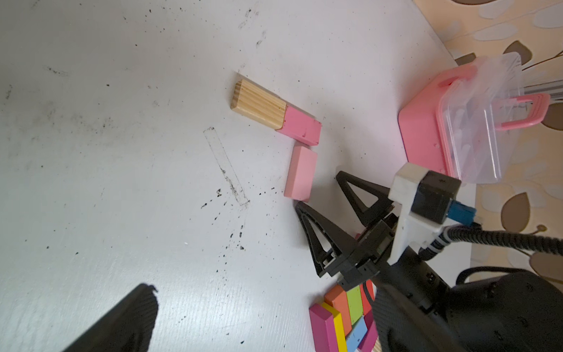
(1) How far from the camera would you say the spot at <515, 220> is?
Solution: 0.705 metres
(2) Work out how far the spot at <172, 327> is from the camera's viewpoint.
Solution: 0.213 metres
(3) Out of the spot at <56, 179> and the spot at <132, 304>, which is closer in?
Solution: the spot at <132, 304>
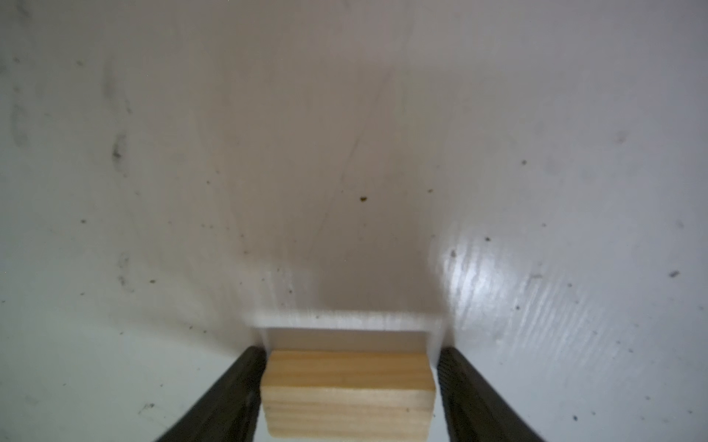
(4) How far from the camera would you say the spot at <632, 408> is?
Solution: 0.106 metres
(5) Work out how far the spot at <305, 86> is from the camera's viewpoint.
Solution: 0.060 metres
